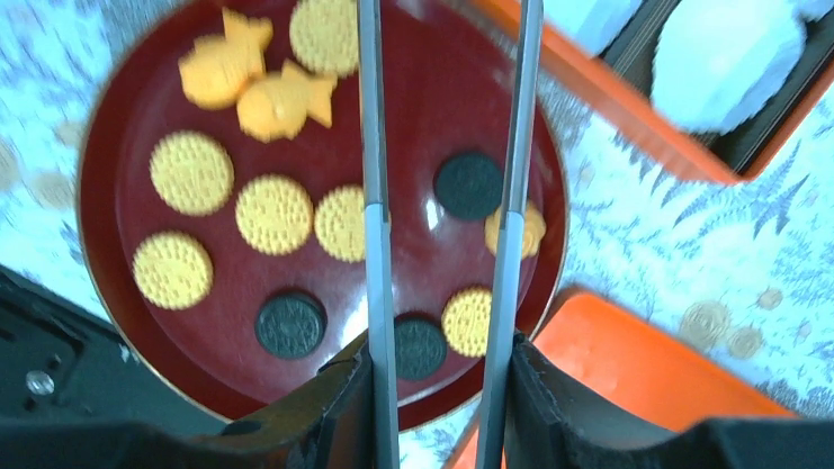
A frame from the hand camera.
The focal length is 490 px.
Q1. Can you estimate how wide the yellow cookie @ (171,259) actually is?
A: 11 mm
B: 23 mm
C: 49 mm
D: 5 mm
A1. C: 49 mm

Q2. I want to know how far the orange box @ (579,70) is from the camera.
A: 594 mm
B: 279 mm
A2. B: 279 mm

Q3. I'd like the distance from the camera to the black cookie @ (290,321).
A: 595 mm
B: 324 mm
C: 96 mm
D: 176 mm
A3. B: 324 mm

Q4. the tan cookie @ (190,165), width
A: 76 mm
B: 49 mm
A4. B: 49 mm

